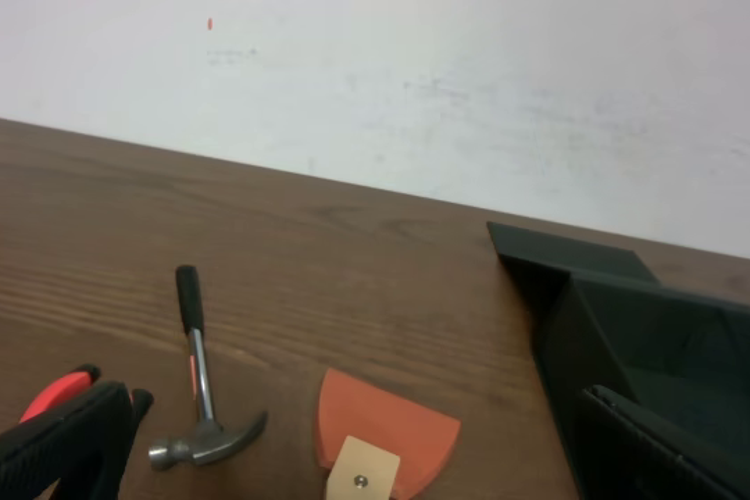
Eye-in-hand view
Would you need to add to the hammer @ x=210, y=445's x-coordinate to reach the centre's x?
A) yes
B) no
A
Facing the camera, which way do I nudge the orange scraper @ x=402, y=429 so it gets nearer the hammer @ x=210, y=445, my left or right?
A) left
B) right
B
